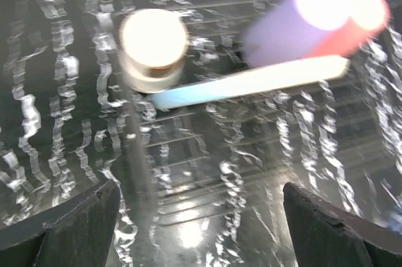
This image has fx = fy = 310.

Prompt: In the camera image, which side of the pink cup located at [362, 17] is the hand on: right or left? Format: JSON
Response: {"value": "left"}

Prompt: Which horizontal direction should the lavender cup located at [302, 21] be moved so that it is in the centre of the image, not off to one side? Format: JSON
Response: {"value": "left"}

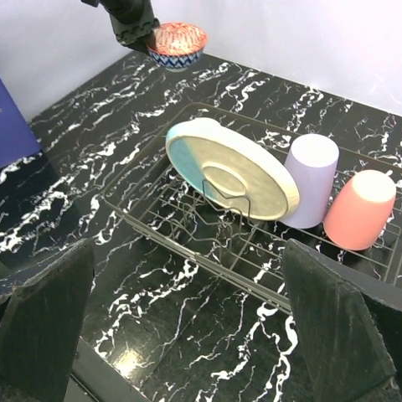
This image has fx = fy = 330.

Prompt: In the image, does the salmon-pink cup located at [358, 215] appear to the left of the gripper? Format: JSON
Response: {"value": false}

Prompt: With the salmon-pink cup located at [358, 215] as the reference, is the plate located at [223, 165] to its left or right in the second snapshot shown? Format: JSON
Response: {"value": "left"}

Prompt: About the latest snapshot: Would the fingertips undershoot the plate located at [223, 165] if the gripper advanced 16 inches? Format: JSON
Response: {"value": false}

